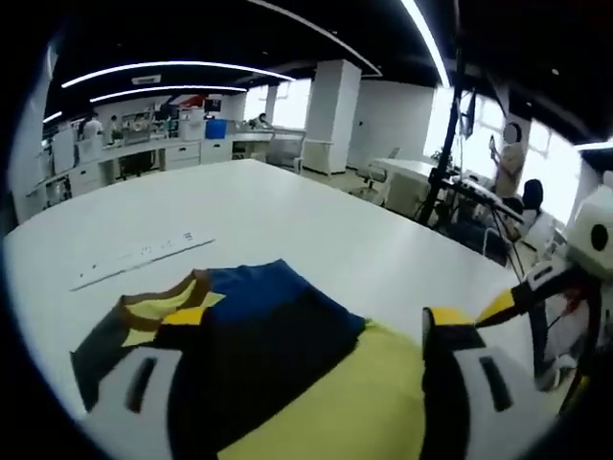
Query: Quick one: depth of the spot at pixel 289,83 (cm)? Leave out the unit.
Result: 461.5
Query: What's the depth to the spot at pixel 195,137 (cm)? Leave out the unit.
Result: 176.0
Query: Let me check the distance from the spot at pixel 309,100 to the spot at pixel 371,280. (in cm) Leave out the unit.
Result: 525.2
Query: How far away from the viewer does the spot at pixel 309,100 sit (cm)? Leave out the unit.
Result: 438.0
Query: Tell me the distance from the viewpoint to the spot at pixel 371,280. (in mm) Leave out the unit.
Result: 284
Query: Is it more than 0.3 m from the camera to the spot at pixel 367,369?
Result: No
